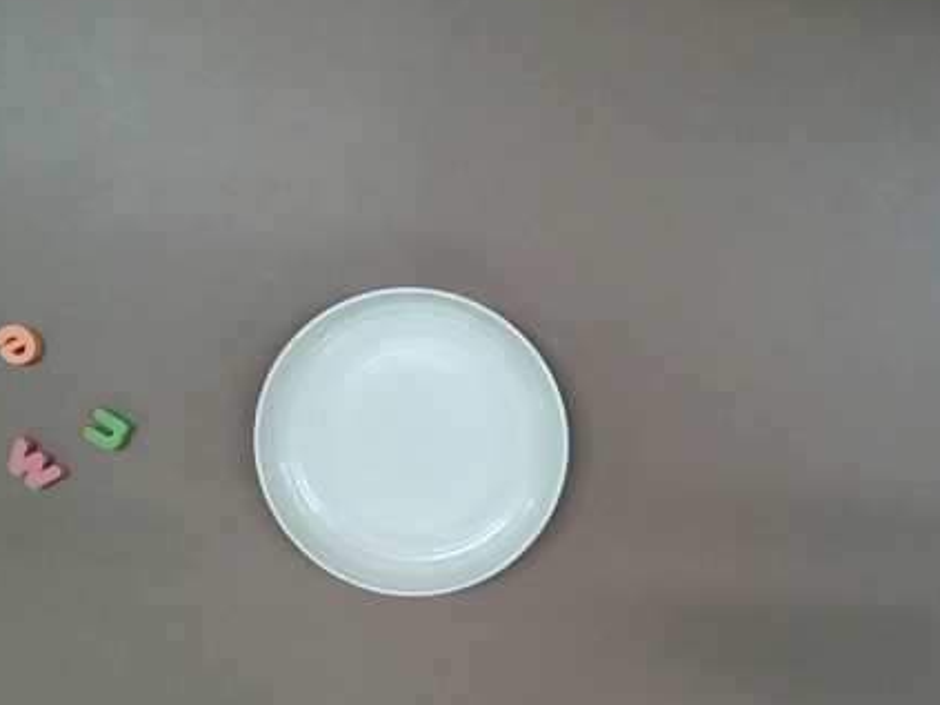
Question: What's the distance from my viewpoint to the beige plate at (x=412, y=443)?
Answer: 564mm

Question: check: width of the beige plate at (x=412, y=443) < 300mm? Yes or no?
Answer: yes

